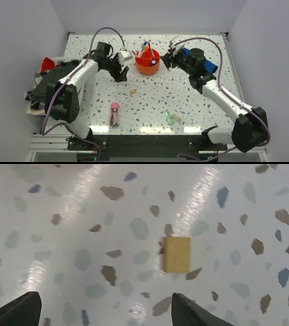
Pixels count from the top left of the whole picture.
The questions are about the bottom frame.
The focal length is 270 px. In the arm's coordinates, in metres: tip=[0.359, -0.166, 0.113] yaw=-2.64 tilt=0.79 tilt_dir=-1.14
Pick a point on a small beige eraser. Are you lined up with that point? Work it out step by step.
Small beige eraser: at (176, 253)
Where the gripper would land, going straight down: (101, 274)
Gap right in the image: about 0.067 m
Gap up in the image: about 0.019 m
Image right, in the arm's axes = (cos(yaw), sin(yaw)) = (cos(-2.64), sin(-2.64)) = (-0.877, -0.481)
Image up, in the arm's axes = (-sin(yaw), cos(yaw)) = (0.481, -0.877)
Move = gap right * image right + gap up * image up = 0.067 * (-0.877, -0.481) + 0.019 * (0.481, -0.877) = (-0.050, -0.049) m
Goal = tip + move = (0.359, -0.166) + (-0.050, -0.049) = (0.309, -0.215) m
Distance to move = sqrt((-0.050)^2 + (-0.049)^2) = 0.070 m
Lined up (within 0.02 m)? 0.070 >= 0.02, so no
